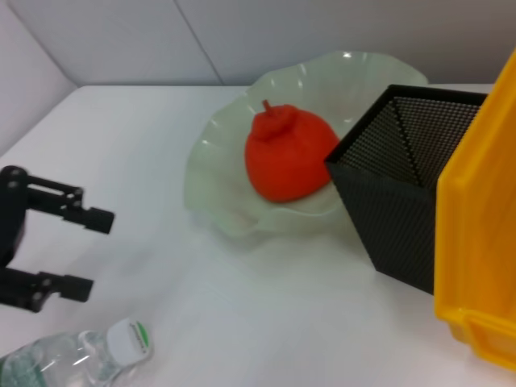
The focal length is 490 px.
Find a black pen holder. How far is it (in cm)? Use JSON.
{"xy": [403, 210], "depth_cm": 26.1}
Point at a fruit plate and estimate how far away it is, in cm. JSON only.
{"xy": [218, 185], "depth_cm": 44.9}
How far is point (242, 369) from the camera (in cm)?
33.8
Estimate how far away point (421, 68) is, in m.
0.496
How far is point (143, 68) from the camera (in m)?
0.754
